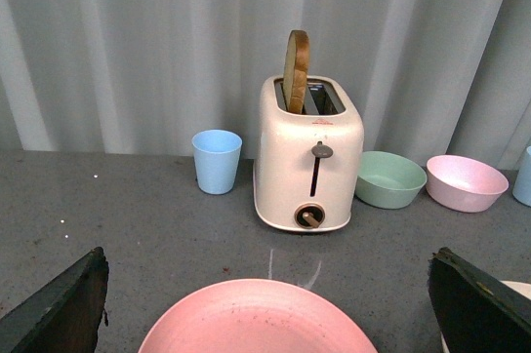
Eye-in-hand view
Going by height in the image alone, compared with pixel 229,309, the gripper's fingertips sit higher.
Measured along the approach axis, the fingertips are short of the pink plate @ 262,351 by 17.5 cm.
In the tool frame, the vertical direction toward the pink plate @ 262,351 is down.
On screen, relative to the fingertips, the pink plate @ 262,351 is lower.
